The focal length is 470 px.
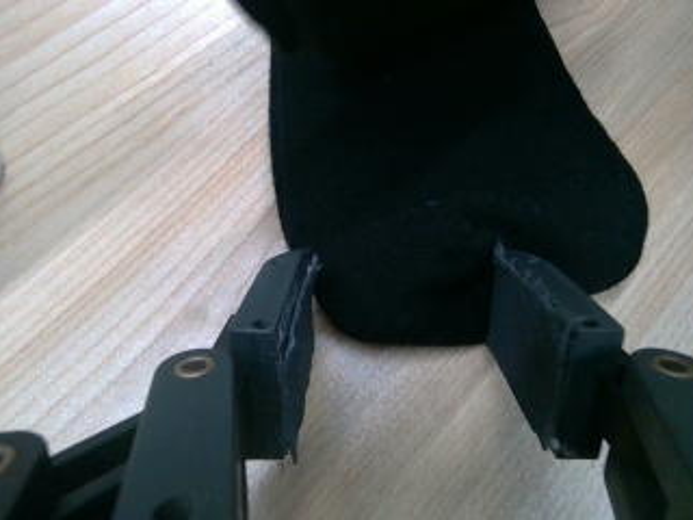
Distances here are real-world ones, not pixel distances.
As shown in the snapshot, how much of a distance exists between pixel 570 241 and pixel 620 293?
0.019 meters

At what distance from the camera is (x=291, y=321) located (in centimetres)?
7.8

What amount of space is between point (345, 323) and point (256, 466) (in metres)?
0.037

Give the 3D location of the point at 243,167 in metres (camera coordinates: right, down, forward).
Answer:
(-0.028, -0.025, 0.130)

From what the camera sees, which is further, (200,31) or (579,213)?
(200,31)

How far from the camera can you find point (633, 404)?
0.202 feet

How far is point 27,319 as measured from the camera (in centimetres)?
11.3

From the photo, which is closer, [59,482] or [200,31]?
[59,482]

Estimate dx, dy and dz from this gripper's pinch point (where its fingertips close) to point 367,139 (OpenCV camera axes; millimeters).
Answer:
(-6, -37, 3)

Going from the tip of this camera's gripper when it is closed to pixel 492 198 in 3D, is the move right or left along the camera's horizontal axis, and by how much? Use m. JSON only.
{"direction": "right", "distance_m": 0.020}

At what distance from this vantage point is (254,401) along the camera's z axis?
0.072 meters

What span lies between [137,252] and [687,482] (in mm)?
117

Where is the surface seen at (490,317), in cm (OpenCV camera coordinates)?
(2.9, 1.2, 9.4)

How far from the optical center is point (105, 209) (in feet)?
0.410

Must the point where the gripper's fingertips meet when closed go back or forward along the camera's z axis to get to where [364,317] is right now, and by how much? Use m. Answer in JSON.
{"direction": "back", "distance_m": 0.019}

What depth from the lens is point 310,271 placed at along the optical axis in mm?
93

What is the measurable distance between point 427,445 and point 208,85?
0.382 feet

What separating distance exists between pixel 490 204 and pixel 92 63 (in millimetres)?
127

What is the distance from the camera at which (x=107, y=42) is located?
0.148 m

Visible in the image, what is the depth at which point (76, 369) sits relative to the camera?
0.109 m

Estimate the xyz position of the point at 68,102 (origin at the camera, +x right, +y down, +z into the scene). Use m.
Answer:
(-0.082, -0.046, 0.138)

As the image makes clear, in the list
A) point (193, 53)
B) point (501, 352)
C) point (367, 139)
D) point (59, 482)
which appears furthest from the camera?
point (193, 53)

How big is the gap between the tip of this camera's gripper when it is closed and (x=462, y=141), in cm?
4.1

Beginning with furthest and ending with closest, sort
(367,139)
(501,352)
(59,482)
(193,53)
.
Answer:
(193,53) → (367,139) → (501,352) → (59,482)

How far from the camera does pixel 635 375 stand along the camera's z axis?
0.062m

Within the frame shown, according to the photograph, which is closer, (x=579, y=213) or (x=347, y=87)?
(x=579, y=213)

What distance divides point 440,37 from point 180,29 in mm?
82
